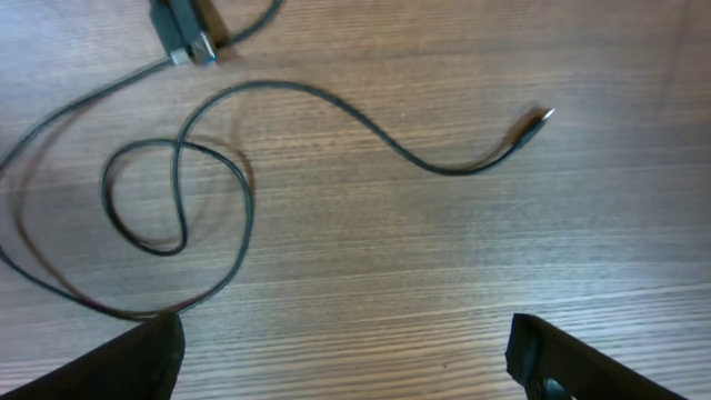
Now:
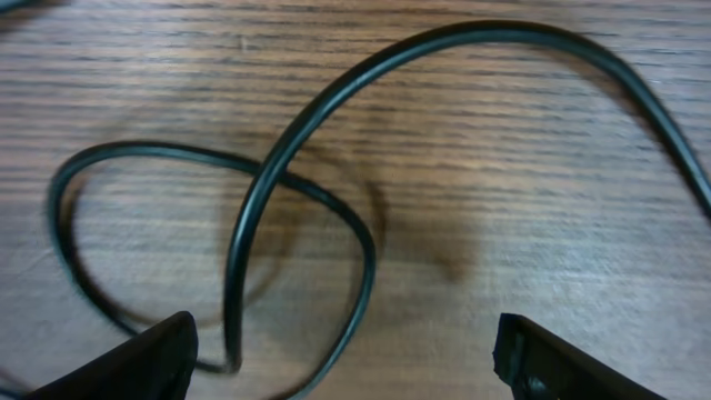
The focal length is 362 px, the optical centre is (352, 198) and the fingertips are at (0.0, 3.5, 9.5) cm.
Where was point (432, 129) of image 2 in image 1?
[258, 124]
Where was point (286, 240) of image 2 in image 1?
[208, 184]
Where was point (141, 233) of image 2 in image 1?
[142, 190]
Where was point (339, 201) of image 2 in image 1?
[220, 155]
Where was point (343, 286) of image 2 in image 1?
[240, 206]
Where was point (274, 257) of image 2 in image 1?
[205, 194]
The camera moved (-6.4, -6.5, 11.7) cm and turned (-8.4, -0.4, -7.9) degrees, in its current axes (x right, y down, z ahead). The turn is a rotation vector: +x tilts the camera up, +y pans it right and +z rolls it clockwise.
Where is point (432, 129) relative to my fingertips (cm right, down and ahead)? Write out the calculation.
Match in image 1: (258, 124)
Lens distortion: small
Corrected for the turn = (258, 124) rotated by (8.4, 0.4, 7.9) degrees = (272, 54)
Disparity in x = 272 - 432 = -160 px
Pixels from centre = 272 - 352 = -80 px
Depth = (focal length * move right - pixels from centre * move ahead) / disparity = (362 * (-6.4) - (-80) * 11.7) / (-160) = (-2316.8 - (-936)) / (-160) = -1380.8 / (-160) = 8.6 cm
Right of the camera = (x - centre x) * depth / focal length = (432 - 352) * 8.6 / 362 = 1.9 cm
Down from the camera = (y - centre y) * depth / focal length = (129 - 198) * 8.6 / 362 = -1.6 cm
From the fingertips = (right, down, depth) - fingertips = (1.9, -1.6, 8.6) - (0.0, 3.5, 9.5) = (1.9, -5.1, -0.9) cm
Between the fingers? no
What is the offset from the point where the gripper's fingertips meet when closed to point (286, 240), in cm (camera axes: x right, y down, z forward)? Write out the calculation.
Match in image 1: (208, 184)
Lens distortion: small
Corrected for the turn = (208, 184) rotated by (8.4, 0.4, 7.9) degrees = (215, 110)
Disparity in y = 110 - 240 = -130 px
Pixels from centre = 110 - 198 = -88 px
Depth = (focal length * move down - pixels from centre * move ahead) / disparity = (362 * (-6.5) - (-88) * 11.7) / (-130) = (-2353 - (-1029.6)) / (-130) = -1323.4 / (-130) = 10.2 cm
Right of the camera = (x - centre x) * depth / focal length = (286 - 352) * 10.2 / 362 = -1.9 cm
Down from the camera = (y - centre y) * depth / focal length = (240 - 198) * 10.2 / 362 = 1.2 cm
From the fingertips = (right, down, depth) - fingertips = (-1.9, 1.2, 10.2) - (0.0, 3.5, 9.5) = (-1.9, -2.3, 0.7) cm
Between the fingers? no
